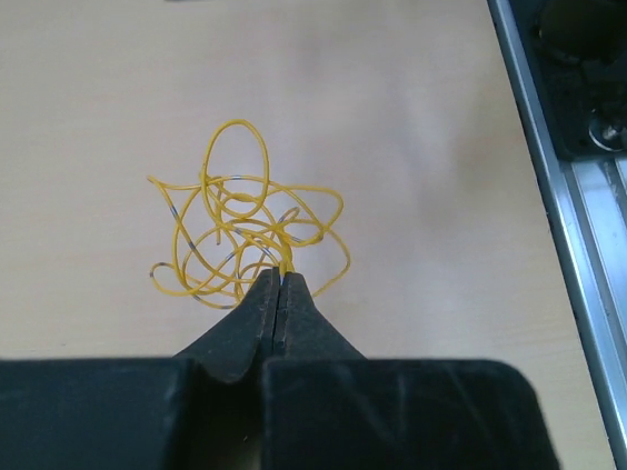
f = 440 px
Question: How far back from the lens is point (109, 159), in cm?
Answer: around 32.8 cm

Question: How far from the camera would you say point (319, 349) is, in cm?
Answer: around 8.3 cm

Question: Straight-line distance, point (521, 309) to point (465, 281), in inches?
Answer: around 1.5 in

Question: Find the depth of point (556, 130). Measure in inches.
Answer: around 12.2 in

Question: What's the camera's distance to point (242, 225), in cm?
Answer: around 30.7 cm

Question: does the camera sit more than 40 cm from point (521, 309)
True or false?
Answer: false

